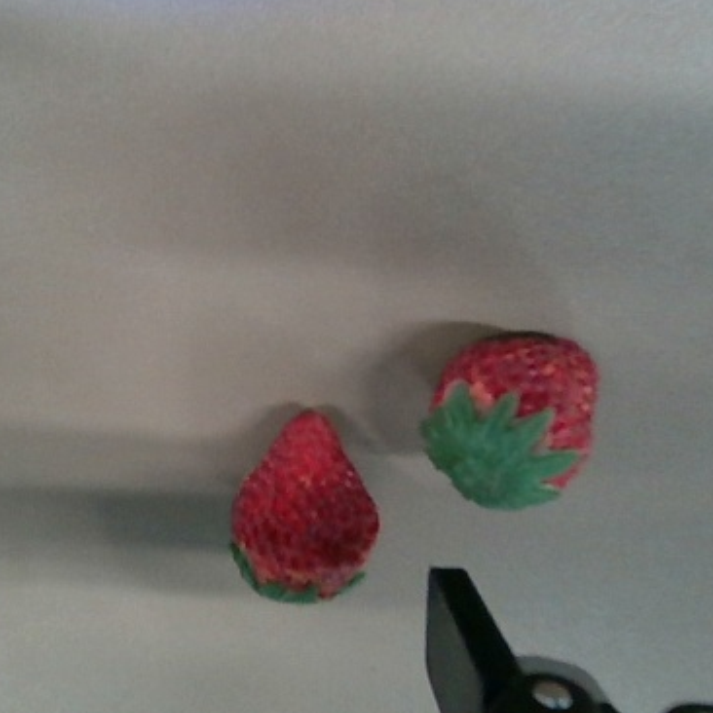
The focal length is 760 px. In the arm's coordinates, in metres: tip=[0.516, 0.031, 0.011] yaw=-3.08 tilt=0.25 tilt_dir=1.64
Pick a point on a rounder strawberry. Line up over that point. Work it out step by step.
Rounder strawberry: at (515, 415)
Spot straight below the gripper: (217, 537)
Offset right in the image ~ 0.057 m
Offset up in the image ~ 0.047 m
Image right, in the arm's axes = (cos(yaw), sin(yaw)) = (cos(-3.08), sin(-3.08)) = (-0.998, -0.062)
Image up, in the arm's axes = (-sin(yaw), cos(yaw)) = (0.062, -0.998)
Move = offset right * image right + offset up * image up = 0.057 * (-0.998, -0.062) + 0.047 * (0.062, -0.998) = (-0.054, -0.050) m
Target = tip + move = (0.516, 0.031) + (-0.054, -0.050) = (0.462, -0.019) m
Distance to move = sqrt((-0.054)**2 + (-0.050)**2) = 0.074 m
Lined up to begin with (within 0.02 m)? 0.074 >= 0.02, so no
